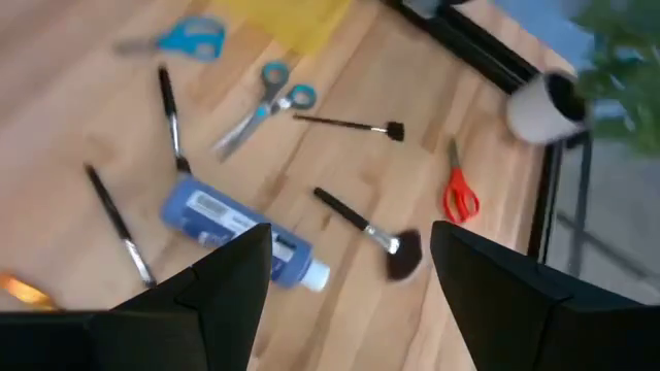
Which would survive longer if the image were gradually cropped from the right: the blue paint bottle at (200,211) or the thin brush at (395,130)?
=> The blue paint bottle
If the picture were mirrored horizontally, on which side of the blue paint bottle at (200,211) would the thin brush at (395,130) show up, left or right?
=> Left
